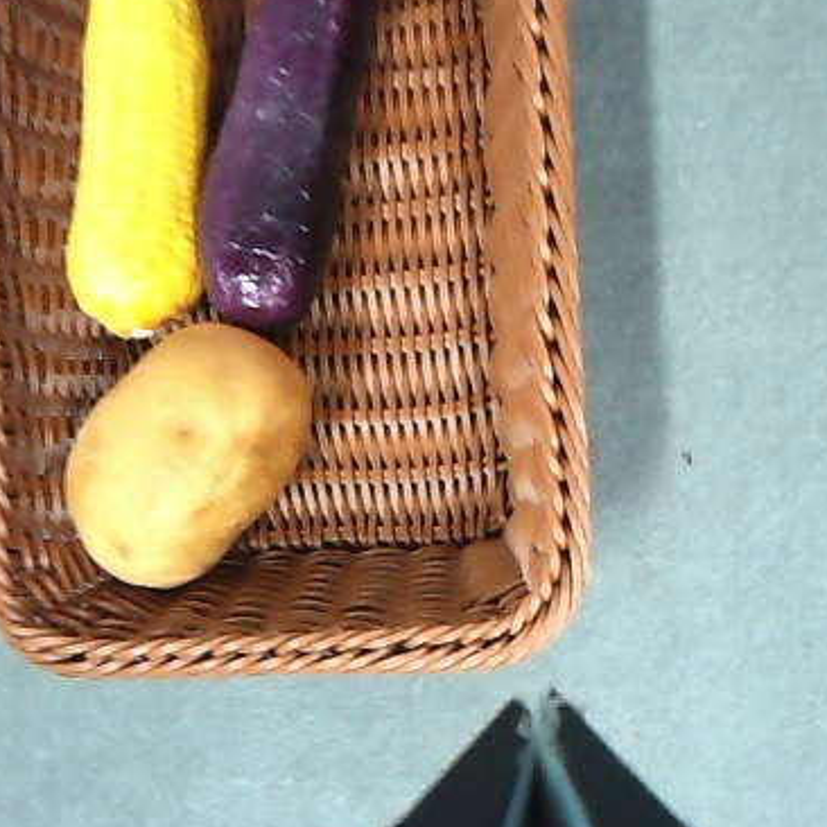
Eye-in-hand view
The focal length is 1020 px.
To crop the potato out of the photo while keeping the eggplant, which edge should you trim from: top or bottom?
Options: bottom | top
bottom
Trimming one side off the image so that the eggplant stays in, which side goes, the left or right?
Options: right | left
right
